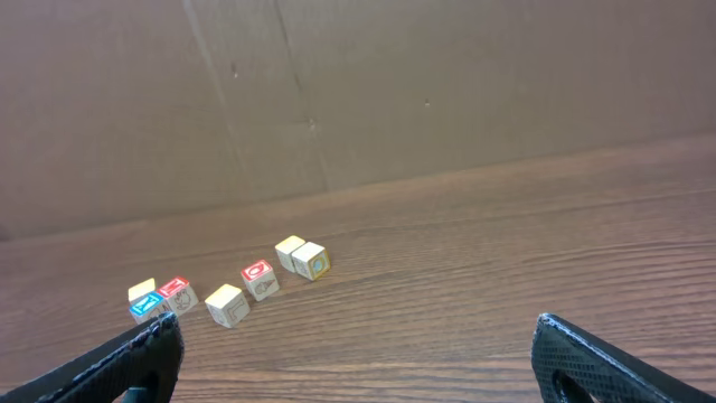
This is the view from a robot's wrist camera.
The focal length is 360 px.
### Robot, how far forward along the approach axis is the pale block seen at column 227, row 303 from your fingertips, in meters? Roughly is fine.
0.23 m.

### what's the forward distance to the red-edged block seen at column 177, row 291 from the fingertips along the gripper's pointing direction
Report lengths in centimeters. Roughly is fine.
26 cm.

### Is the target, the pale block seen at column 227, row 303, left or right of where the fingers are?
Left.

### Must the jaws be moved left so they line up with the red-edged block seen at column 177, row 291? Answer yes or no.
Yes.

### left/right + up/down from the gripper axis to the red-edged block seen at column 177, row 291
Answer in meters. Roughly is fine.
0.21 m left, 0.20 m down.

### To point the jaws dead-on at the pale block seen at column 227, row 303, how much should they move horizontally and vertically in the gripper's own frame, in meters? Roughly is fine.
0.13 m left, 0.19 m down.

